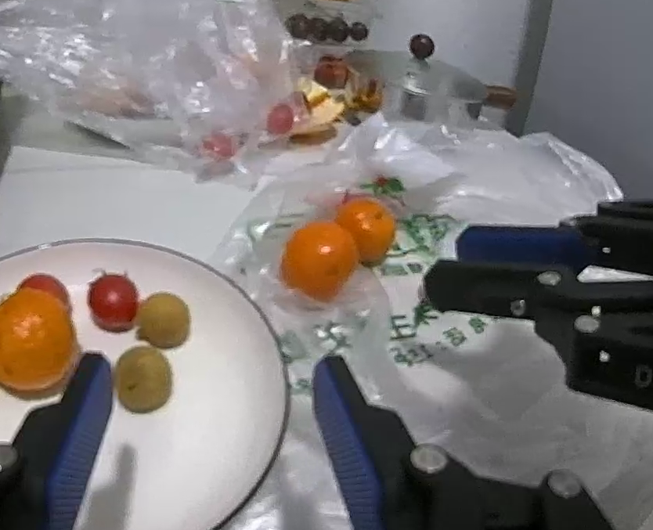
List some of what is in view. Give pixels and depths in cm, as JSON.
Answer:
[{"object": "orange", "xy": [27, 340], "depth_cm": 16.0}, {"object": "white plate", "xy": [228, 492], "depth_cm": 15.5}]

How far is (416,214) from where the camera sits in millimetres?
361

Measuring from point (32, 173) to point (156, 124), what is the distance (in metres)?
0.114

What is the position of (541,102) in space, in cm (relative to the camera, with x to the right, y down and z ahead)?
(36.3, -25.0, 69.6)

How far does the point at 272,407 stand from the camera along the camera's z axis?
0.597 ft

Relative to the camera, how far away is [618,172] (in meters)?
0.607

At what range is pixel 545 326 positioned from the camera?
0.130 metres

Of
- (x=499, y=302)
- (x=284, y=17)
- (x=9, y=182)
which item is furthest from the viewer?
(x=284, y=17)

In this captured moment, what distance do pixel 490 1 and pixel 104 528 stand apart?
98.8 cm

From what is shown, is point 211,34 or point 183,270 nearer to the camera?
point 183,270

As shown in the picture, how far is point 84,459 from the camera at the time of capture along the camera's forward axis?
0.084m

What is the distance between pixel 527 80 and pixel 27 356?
1.079 meters

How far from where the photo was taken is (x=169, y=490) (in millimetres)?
163

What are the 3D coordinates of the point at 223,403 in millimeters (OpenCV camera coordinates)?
(-43, 60, 198)

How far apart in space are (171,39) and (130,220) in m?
0.146

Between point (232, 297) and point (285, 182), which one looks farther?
point (285, 182)

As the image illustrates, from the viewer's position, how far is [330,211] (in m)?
0.303

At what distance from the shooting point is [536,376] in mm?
260
